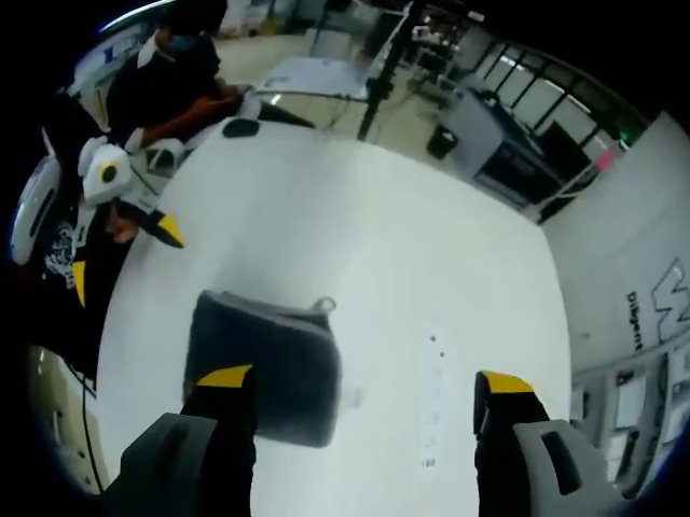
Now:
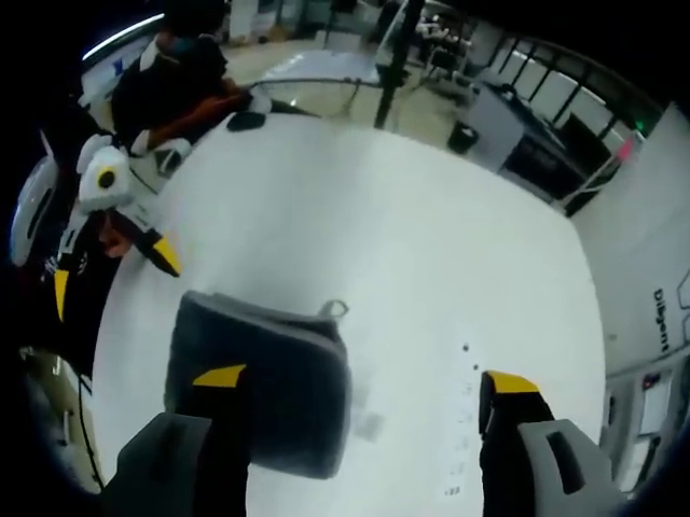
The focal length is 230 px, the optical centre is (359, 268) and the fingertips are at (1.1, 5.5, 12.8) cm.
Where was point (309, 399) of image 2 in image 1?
[310, 377]
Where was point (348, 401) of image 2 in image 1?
[340, 381]
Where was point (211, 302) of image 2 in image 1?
[224, 299]
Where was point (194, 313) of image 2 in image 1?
[211, 309]
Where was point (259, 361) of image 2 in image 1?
[266, 349]
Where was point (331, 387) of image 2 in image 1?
[327, 369]
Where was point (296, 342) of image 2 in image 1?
[298, 332]
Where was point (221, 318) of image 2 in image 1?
[234, 312]
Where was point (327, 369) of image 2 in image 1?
[323, 355]
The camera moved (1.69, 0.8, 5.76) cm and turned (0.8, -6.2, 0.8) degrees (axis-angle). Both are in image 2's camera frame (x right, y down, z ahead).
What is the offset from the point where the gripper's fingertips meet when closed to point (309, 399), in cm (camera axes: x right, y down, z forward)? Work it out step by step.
Same point in image 1: (310, 377)
Lens distortion: large, but it has little effect on this depth
With the camera's turn undone = (310, 377) rotated by (-0.8, 6.2, -0.8) degrees = (337, 380)
Shift in x = 337 - 309 = 28 px
Pixels from centre = 337 - 359 = -22 px
Depth = (focal length · move right - pixels from centre · move ahead) / shift = (230 · 1.69 - (-22) · 5.76) / 28 = (388.7 - (-126.72)) / 28 = 515.42 / 28 = 18.4 cm
Right of the camera ≈ -4.6 cm
Down from the camera ≈ 12.0 cm
Offset = (right, down, depth) - fingertips = (-4.6, 12.0, 18.4) - (1.1, 5.5, 12.8) = (-5.7, 6.5, 5.6) cm
Is that point where the fingertips would close? no
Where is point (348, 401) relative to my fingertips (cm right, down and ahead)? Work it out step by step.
Same point in image 1: (340, 381)
Lens distortion: too large to triangulate
Depth by eye ≈ 19.1 cm
Right of the camera ≈ -1.0 cm
Down from the camera ≈ 12.5 cm
Offset = (right, down, depth) - fingertips = (-1.0, 12.5, 19.1) - (1.1, 5.5, 12.8) = (-2.1, 7.0, 6.3) cm
Is that point where the fingertips would close? no
